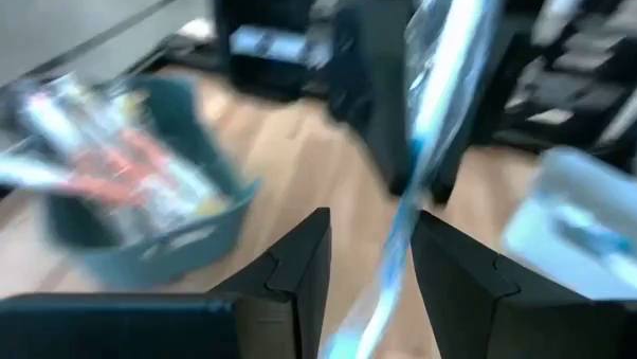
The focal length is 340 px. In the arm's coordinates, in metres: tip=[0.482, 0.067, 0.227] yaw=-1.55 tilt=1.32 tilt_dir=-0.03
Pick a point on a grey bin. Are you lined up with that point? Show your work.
Grey bin: at (146, 264)
Going straight down, the gripper lands at: (372, 230)
Offset right in the image ≈ -0.127 m
Offset up in the image ≈ 0.087 m (measured parallel to the ground, though from here the point appears below the landing spot)
Image right, in the arm's axes = (cos(yaw), sin(yaw)) = (cos(-1.55), sin(-1.55)) = (0.021, -1.000)
Image up, in the arm's axes = (-sin(yaw), cos(yaw)) = (1.000, 0.021)
Move = offset right × image right + offset up × image up = -0.127 × (0.021, -1.000) + 0.087 × (1.000, 0.021) = (0.084, 0.129) m
Goal = tip + move = (0.482, 0.067) + (0.084, 0.129) = (0.566, 0.196) m
Length of the move = √(0.084² + 0.129²) = 0.154 m
Lined up (within 0.02 m)? 0.154 ≥ 0.02, so no
